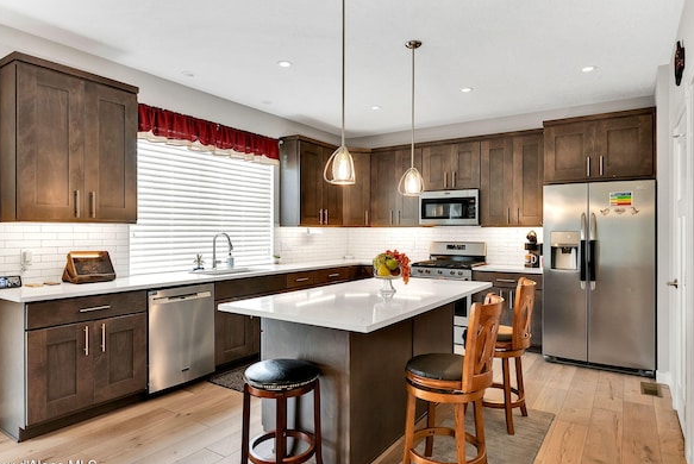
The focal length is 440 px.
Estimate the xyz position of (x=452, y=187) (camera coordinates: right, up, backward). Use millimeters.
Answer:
(1324, 557, -5515)

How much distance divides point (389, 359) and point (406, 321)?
11.7 inches

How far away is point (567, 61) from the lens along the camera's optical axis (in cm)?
360

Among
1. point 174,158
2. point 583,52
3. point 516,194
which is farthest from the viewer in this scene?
point 516,194

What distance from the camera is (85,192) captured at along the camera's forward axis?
3.23 meters

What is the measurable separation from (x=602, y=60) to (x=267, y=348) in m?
3.42

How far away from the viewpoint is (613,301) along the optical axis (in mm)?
4093

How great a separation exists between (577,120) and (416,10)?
2487mm

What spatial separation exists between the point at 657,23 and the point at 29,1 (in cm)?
401

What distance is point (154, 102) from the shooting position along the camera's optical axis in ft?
13.2

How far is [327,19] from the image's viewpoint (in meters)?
2.92

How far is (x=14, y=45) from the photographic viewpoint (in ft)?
10.3

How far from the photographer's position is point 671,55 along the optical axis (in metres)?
3.43

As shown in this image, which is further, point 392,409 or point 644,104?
point 644,104

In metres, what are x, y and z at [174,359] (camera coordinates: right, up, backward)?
(-1.37, -1.02, -3.55)

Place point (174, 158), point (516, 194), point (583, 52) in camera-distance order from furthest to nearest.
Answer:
1. point (516, 194)
2. point (174, 158)
3. point (583, 52)

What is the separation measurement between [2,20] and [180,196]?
184cm

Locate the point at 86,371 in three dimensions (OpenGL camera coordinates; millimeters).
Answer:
(-1740, -935, -2991)

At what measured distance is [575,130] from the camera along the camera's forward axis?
441cm

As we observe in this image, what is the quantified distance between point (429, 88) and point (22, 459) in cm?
417

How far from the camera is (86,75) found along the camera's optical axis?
3216 mm

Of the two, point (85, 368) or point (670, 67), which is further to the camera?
point (670, 67)

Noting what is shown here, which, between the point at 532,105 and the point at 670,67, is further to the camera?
the point at 532,105
